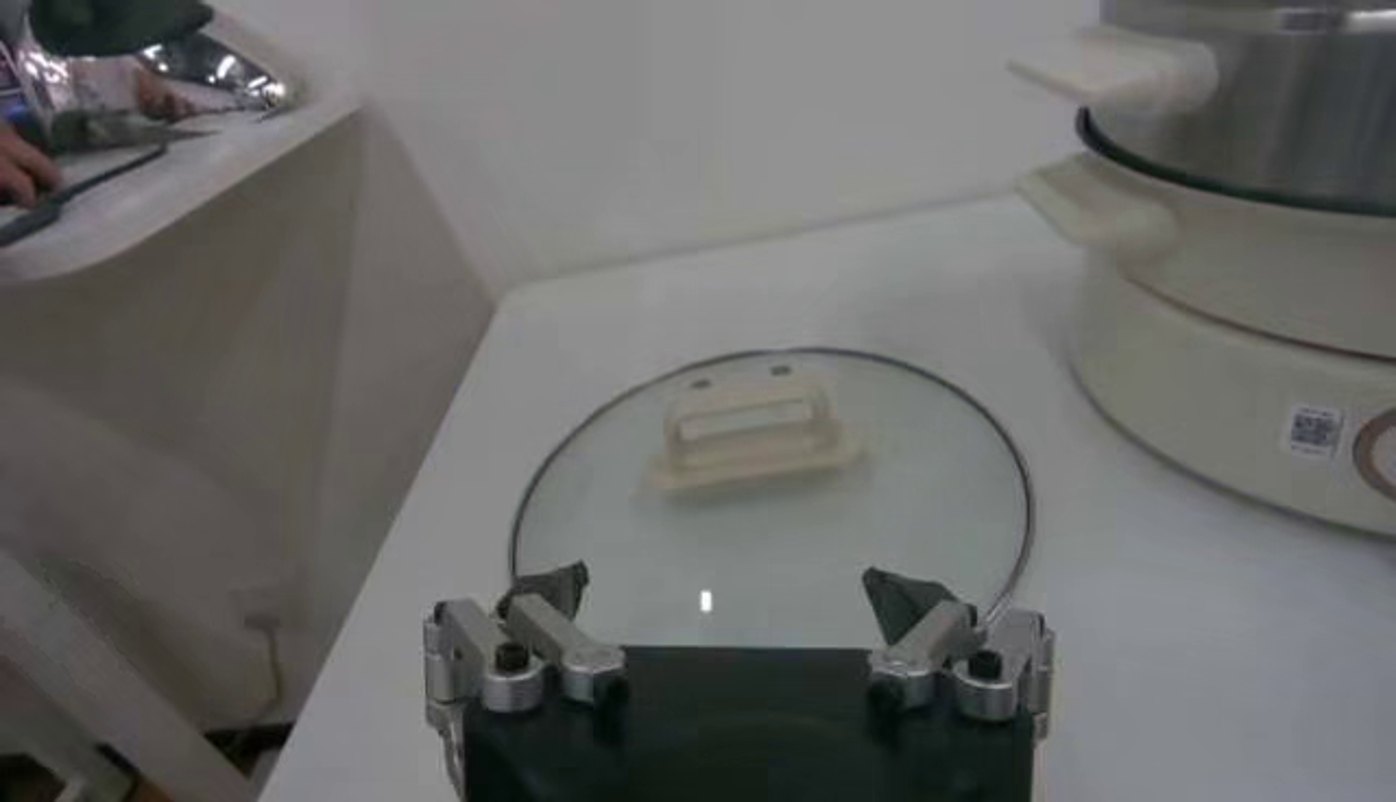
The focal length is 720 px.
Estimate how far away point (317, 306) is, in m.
0.73
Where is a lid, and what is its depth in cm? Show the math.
Location: (781, 469)
Edges: (524, 497), (1030, 497)
Size in pixels = 1030 - 524 = 506 px
True size ≈ 28.3 cm
Depth = focal length * true size / size in pixels = 720 * 28.3 / 506 = 40.3 cm
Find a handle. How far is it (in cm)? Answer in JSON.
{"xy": [1098, 212], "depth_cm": 31.5}
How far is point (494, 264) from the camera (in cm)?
70.7
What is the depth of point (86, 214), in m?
0.37
